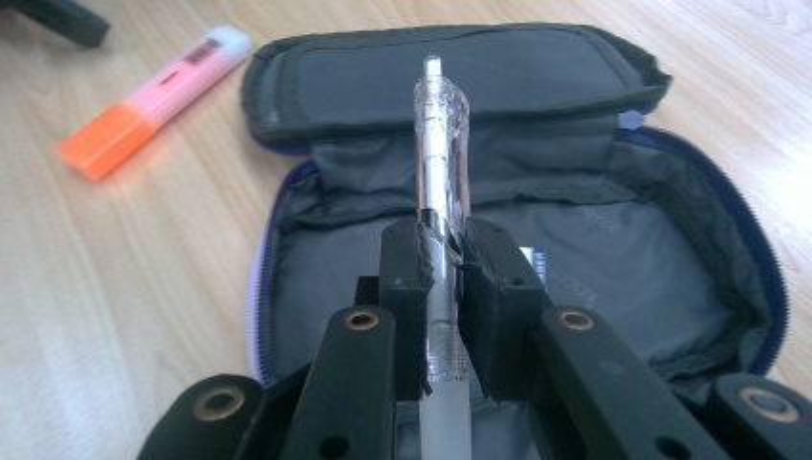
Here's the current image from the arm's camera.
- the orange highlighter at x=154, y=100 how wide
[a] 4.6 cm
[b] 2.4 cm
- b
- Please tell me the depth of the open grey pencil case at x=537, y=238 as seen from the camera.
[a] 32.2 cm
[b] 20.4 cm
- b
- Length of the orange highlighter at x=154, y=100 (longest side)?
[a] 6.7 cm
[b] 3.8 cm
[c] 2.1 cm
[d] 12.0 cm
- d
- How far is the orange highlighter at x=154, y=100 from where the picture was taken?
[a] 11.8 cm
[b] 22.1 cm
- b
